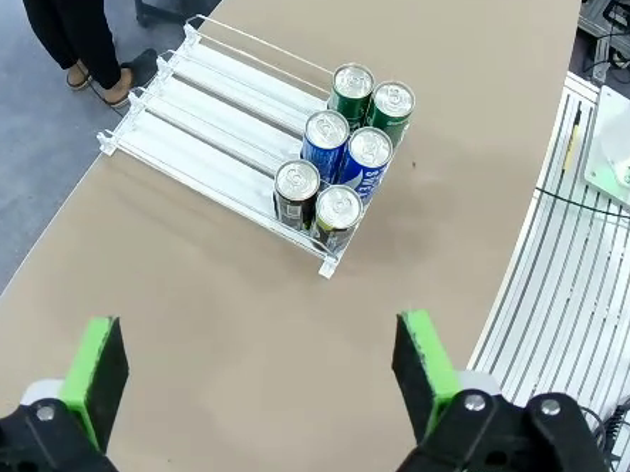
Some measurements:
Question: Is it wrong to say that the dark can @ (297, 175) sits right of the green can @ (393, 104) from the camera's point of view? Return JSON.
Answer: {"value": "yes"}

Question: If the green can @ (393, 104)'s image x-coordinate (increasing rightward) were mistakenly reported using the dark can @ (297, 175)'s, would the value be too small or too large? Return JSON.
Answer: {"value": "too small"}

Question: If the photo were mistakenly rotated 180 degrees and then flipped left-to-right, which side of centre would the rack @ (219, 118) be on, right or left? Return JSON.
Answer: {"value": "left"}

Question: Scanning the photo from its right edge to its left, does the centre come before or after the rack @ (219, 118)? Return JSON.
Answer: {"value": "before"}

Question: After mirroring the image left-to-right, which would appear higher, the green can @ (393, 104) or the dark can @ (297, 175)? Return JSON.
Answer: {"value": "the green can"}

